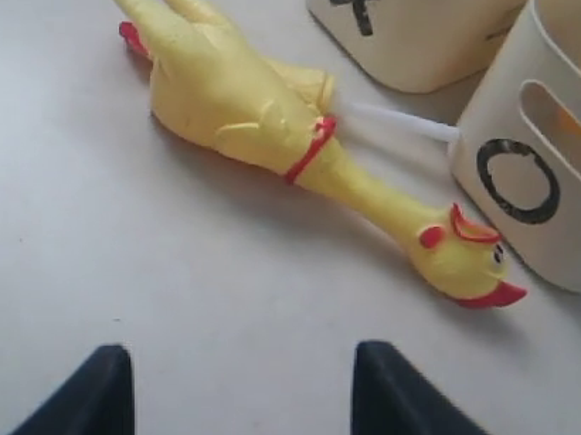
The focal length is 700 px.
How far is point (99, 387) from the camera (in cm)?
9.8
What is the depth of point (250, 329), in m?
0.425
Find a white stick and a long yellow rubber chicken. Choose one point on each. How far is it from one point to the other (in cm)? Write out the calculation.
White stick: pixel (414, 123), depth ≈ 50.5 cm
Long yellow rubber chicken: pixel (244, 105), depth ≈ 43.4 cm
Gap across the image ≈ 12.3 cm
Depth gap = 50.5 − 43.4 = 7.1 cm
Distance = √(gap across the image² + depth gap²) = √(12.3² + 7.1²) = 14.2 cm
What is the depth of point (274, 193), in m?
0.488
